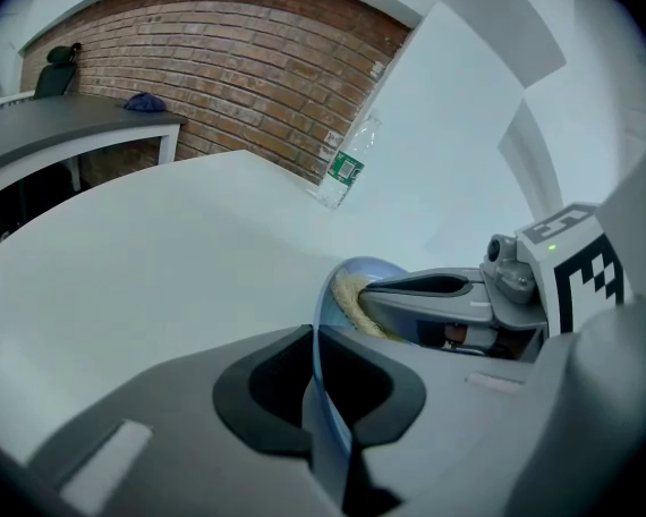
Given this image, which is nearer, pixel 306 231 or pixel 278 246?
pixel 278 246

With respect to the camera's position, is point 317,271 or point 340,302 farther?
point 317,271

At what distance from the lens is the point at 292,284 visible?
0.546ft

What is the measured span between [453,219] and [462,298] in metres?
0.571

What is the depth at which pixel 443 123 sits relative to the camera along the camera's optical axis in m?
0.336

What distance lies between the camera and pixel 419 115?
33.3cm

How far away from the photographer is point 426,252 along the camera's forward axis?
0.592 metres

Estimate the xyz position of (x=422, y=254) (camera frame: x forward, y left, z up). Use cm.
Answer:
(53.3, -33.1, 1.0)

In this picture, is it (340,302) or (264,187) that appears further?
(264,187)

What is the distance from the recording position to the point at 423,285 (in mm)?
150

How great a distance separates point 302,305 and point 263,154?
641mm

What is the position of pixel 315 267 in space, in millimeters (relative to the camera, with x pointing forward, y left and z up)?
(204, 9, -10)

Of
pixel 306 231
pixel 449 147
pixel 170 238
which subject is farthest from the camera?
pixel 449 147

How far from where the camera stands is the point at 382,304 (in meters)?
0.125

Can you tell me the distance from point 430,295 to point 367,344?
6.5 centimetres

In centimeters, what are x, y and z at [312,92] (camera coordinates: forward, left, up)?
(43.4, 2.8, 56.8)

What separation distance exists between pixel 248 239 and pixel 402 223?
501mm

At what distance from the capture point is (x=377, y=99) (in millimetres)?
321

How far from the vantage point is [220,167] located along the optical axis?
0.259 m

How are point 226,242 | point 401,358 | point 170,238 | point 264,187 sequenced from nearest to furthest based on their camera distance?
point 401,358 → point 170,238 → point 226,242 → point 264,187

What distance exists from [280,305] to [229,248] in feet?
0.245

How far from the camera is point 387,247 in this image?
37.9 cm

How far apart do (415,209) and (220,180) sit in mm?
531
